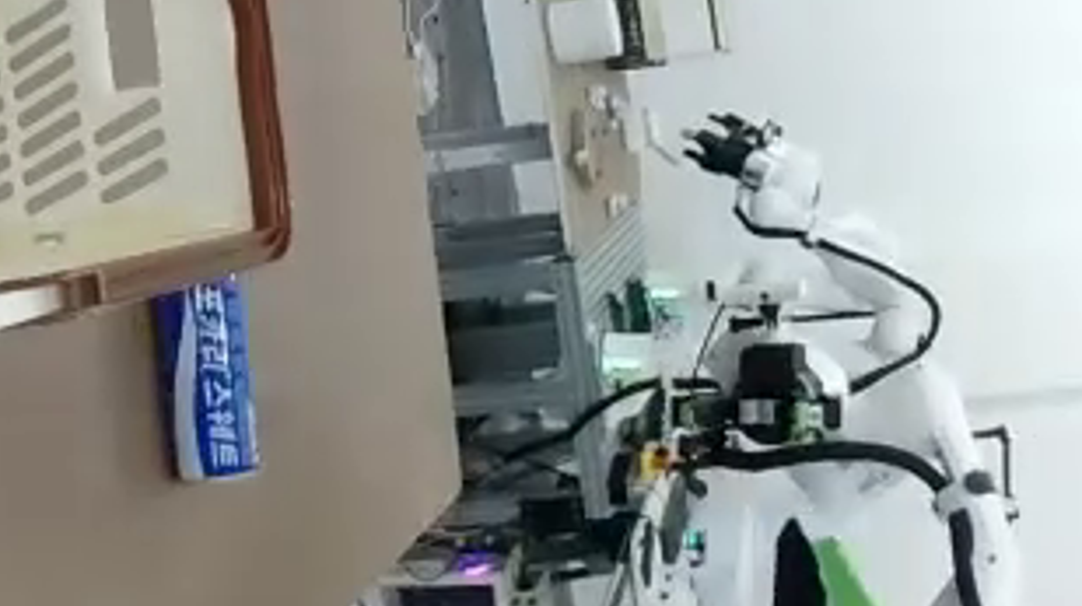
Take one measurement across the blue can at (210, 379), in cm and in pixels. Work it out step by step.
Physical size: about 5.5 cm
Edges: (161, 386), (251, 375)
Size in the image = sqrt((251 - 161)^2 + (386 - 375)^2) = 91 px
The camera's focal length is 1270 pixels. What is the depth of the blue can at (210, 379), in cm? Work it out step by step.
Depth = focal length * physical size / size in the image = 1270 * 5.5 / 91 = 76.8 cm
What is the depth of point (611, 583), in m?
3.266
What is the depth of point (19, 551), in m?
0.621
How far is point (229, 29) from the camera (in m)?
0.458
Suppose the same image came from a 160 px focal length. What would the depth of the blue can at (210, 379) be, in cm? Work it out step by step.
Depth = focal length * physical size / size in the image = 160 * 5.5 / 91 = 9.7 cm
